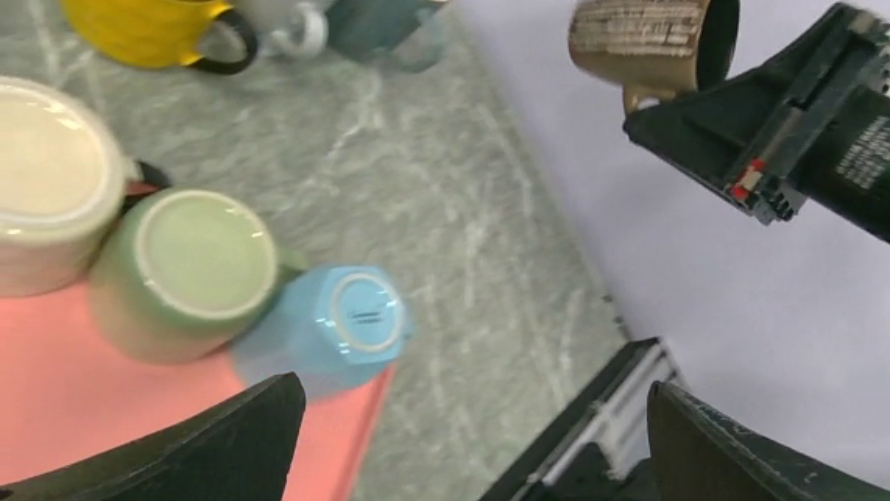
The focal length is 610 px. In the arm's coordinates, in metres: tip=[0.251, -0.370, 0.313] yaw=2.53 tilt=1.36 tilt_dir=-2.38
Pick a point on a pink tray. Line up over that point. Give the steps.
Pink tray: at (78, 400)
Spot straight below the gripper: (143, 491)
Error right in the image ≈ -0.044 m
Error up in the image ≈ 0.045 m
Image right, in the arm's axes = (cos(yaw), sin(yaw)) = (cos(2.53), sin(2.53)) = (-0.819, 0.574)
Image up, in the arm's axes = (-sin(yaw), cos(yaw)) = (-0.574, -0.819)
Move = error right · image right + error up · image up = -0.044 · (-0.819, 0.574) + 0.045 · (-0.574, -0.819) = (0.010, -0.062) m
Target = tip + move = (0.251, -0.370) + (0.010, -0.062) = (0.261, -0.432) m
Distance to move = √(0.010² + (-0.062)²) = 0.063 m
Lined up to begin with (within 0.02 m)? 0.063 ≥ 0.02, so no
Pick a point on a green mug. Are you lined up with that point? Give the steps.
Green mug: at (192, 267)
Spot straight below the gripper: (143, 491)
Error right in the image ≈ -0.022 m, after correcting for the viewing angle (in raw pixels, the point is right of the landing spot)
Error up in the image ≈ 0.102 m
Image right, in the arm's axes = (cos(yaw), sin(yaw)) = (cos(2.53), sin(2.53)) = (-0.819, 0.574)
Image up, in the arm's axes = (-sin(yaw), cos(yaw)) = (-0.574, -0.819)
Move = error right · image right + error up · image up = -0.022 · (-0.819, 0.574) + 0.102 · (-0.574, -0.819) = (-0.041, -0.096) m
Target = tip + move = (0.251, -0.370) + (-0.041, -0.096) = (0.210, -0.466) m
Distance to move = √((-0.041)² + (-0.096)²) = 0.104 m
Lined up (within 0.02 m)? 0.104 ≥ 0.02, so no
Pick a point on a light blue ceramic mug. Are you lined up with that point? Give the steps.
Light blue ceramic mug: at (334, 330)
Spot straight below the gripper: (143, 491)
Error right in the image ≈ 0.051 m
Error up in the image ≈ 0.082 m
Image right, in the arm's axes = (cos(yaw), sin(yaw)) = (cos(2.53), sin(2.53)) = (-0.819, 0.574)
Image up, in the arm's axes = (-sin(yaw), cos(yaw)) = (-0.574, -0.819)
Move = error right · image right + error up · image up = 0.051 · (-0.819, 0.574) + 0.082 · (-0.574, -0.819) = (-0.089, -0.038) m
Target = tip + move = (0.251, -0.370) + (-0.089, -0.038) = (0.162, -0.408) m
Distance to move = √((-0.089)² + (-0.038)²) = 0.097 m
Lined up (within 0.02 m)? 0.097 ≥ 0.02, so no
